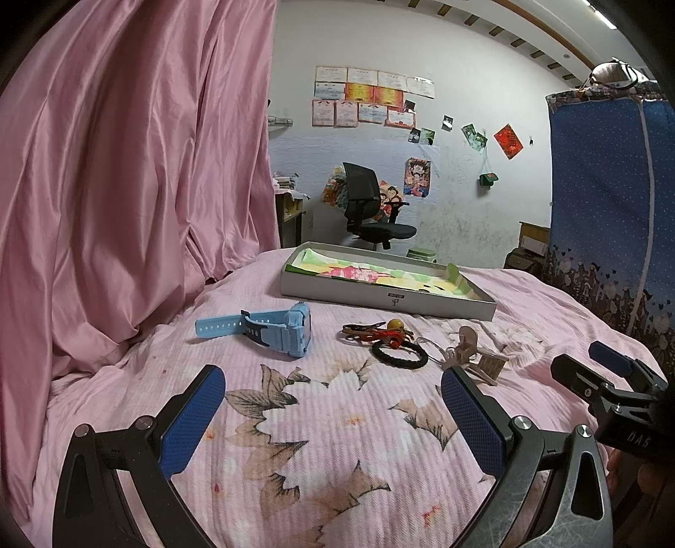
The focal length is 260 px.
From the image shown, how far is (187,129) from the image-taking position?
50.1 centimetres

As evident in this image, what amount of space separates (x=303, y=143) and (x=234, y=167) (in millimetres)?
1284

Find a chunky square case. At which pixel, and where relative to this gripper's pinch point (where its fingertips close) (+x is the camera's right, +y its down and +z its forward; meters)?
(291, 331), offset (-0.033, -0.005, 0.075)

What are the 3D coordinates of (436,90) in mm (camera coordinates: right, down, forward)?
(1015, -1998, 1816)

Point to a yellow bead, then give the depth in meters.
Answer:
(395, 324), 0.263 meters

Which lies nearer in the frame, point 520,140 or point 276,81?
point 276,81

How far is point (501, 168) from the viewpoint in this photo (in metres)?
2.08

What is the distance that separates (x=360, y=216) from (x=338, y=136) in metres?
0.87

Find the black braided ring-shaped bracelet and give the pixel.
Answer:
[399, 355]

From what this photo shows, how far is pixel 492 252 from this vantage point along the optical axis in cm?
238.7

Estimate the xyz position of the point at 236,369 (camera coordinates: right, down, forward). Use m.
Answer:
(-0.077, 0.060, 0.190)

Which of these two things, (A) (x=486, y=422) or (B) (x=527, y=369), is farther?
(B) (x=527, y=369)

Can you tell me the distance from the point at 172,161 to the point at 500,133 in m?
2.95

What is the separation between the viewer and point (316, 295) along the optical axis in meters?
0.36

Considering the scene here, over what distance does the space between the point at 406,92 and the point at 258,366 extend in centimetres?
267.6

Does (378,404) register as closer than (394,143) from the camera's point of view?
Yes

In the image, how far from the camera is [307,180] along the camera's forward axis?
7.050 ft

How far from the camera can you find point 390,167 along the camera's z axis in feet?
6.97

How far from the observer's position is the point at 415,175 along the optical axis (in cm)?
214.8

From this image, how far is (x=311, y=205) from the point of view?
2.23 m
